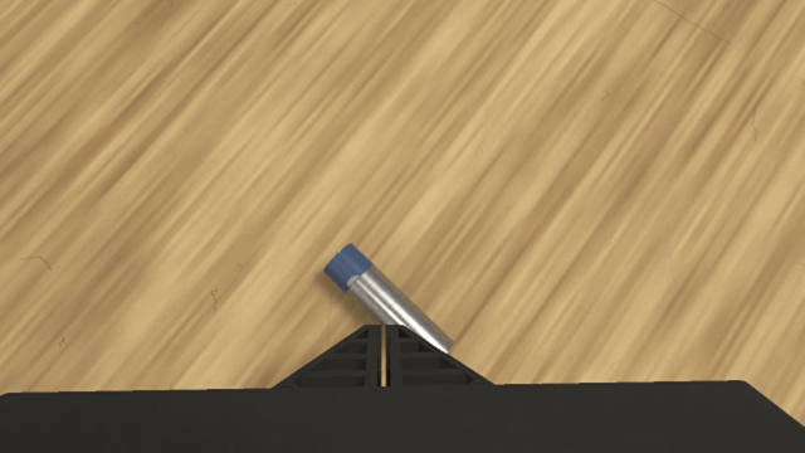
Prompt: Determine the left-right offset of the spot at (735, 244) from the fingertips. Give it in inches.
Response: Just about 5.2 in to the right.

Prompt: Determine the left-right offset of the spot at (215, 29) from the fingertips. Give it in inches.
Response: Just about 2.6 in to the left.

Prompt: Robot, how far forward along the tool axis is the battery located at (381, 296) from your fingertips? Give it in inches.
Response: 1.1 in from the fingertips.

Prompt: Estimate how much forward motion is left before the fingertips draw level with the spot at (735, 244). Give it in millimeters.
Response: 49 mm.

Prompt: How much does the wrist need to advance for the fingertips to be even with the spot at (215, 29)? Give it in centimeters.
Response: 8.5 cm in the pointing direction.

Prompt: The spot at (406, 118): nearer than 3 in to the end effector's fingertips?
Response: No

